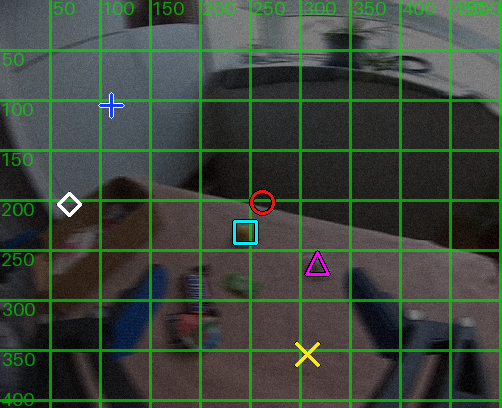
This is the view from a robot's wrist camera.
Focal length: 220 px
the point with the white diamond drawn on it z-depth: 14.3 in.
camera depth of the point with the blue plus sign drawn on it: 16.1 in.
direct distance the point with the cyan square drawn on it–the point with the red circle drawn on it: 25.7 in.
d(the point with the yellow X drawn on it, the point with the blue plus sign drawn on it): 23.6 in.
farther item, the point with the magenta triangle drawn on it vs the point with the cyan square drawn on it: The point with the cyan square drawn on it.
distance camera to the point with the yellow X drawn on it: 7.2 in.
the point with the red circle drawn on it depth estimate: 37.8 in.
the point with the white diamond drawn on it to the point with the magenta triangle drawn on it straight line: 20.0 in.
